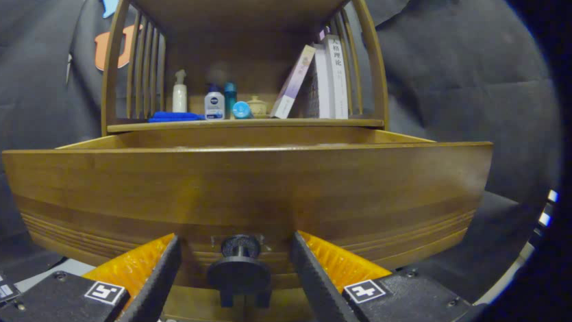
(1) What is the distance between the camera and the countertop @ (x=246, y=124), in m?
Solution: 0.347 m
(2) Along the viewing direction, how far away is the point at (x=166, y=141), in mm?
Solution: 331 mm
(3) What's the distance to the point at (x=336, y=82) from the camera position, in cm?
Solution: 52.1 cm
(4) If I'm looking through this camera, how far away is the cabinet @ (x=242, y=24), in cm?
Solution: 55.6 cm
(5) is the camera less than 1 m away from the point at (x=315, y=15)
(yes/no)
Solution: Yes
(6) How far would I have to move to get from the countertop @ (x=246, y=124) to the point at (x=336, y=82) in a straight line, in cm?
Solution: 30.8 cm
